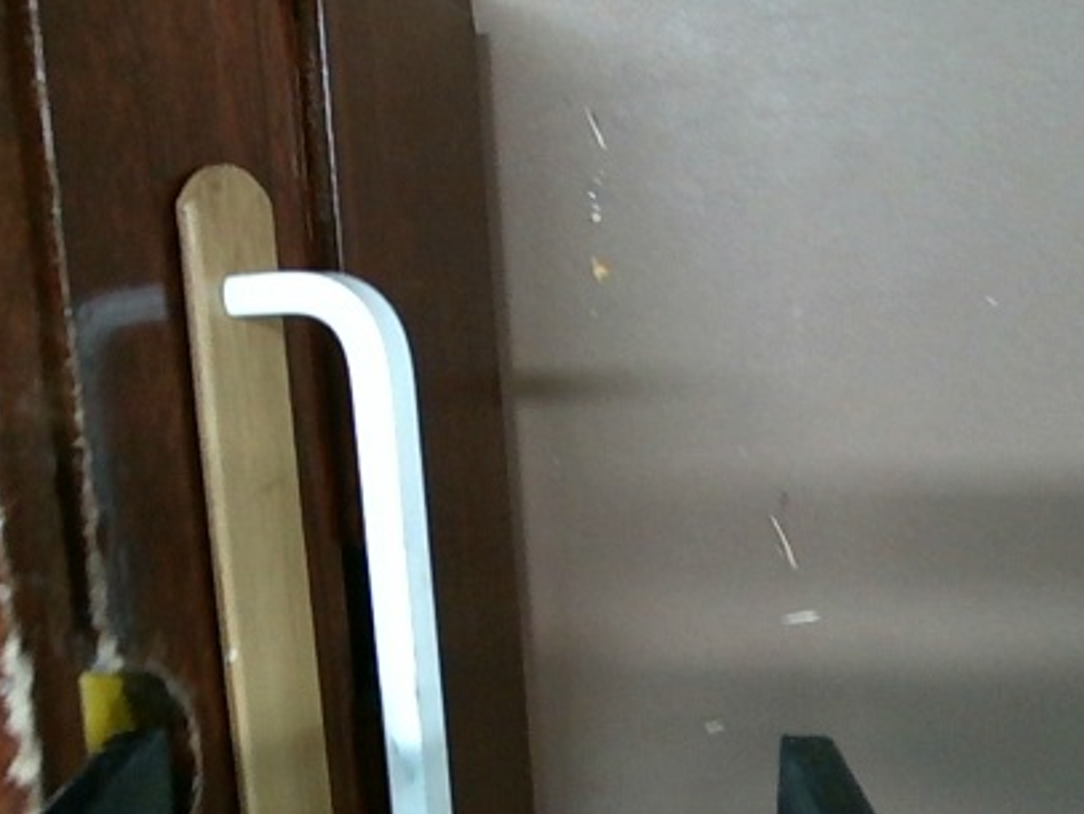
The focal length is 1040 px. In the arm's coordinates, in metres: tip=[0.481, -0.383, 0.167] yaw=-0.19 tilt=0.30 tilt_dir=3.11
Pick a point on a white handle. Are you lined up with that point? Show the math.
White handle: pixel (348, 305)
Going straight down, the gripper lands at: (670, 489)
Gap right in the picture ≈ -0.029 m
Gap up in the picture ≈ 0.071 m
Picture right, in the arm's axes = (cos(yaw), sin(yaw)) = (cos(-0.19), sin(-0.19)) = (0.982, -0.189)
Picture up, in the arm's axes = (-sin(yaw), cos(yaw)) = (0.189, 0.982)
Move = gap right * picture right + gap up * picture up = -0.029 * (0.982, -0.189) + 0.071 * (0.189, 0.982) = (-0.015, 0.075) m
Goal = tip + move = (0.481, -0.383) + (-0.015, 0.075) = (0.466, -0.308) m
Distance to move = sqrt((-0.015)^2 + 0.075^2) = 0.076 m
Lined up (within 0.02 m)? 0.076 >= 0.02, so no
